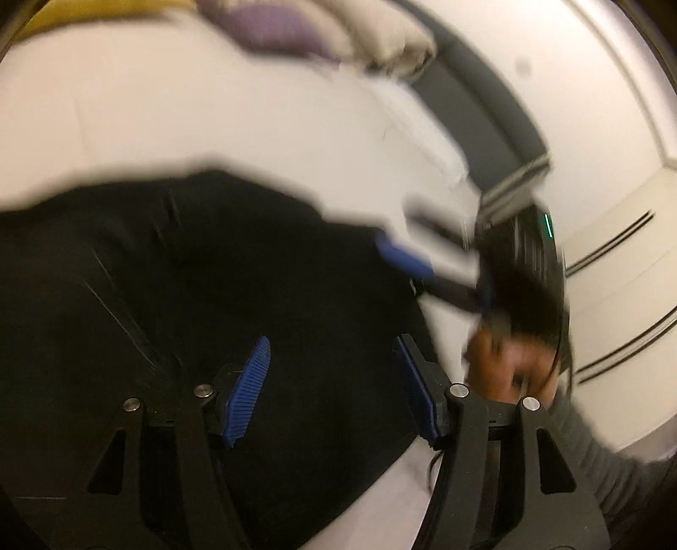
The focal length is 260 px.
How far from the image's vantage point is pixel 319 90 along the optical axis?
0.531m

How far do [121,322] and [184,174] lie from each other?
13.5cm

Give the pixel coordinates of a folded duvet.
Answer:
(380, 47)

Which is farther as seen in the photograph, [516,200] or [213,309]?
[516,200]

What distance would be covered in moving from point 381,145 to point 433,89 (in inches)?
39.94

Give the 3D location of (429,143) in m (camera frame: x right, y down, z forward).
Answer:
(0.433, -0.586, 1.018)

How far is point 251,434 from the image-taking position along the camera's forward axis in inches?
5.29

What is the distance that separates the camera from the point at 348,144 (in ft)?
1.489

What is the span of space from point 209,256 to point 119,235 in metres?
0.068

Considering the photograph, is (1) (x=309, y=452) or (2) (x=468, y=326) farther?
(2) (x=468, y=326)

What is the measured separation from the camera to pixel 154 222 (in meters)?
0.149

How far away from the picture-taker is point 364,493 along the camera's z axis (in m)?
0.157

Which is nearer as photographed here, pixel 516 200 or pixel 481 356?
pixel 481 356

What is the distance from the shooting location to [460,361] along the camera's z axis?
356mm

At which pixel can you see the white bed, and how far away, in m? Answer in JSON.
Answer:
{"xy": [211, 119], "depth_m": 0.237}

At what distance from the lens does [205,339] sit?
145 mm

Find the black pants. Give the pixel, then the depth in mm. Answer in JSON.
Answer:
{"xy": [190, 271], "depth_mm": 157}

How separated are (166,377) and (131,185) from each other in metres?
0.141

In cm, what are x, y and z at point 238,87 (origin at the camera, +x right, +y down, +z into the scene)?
(-14.5, -28.4, 30.5)

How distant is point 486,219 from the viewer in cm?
136.5

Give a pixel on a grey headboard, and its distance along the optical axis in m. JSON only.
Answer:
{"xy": [486, 110], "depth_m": 1.096}
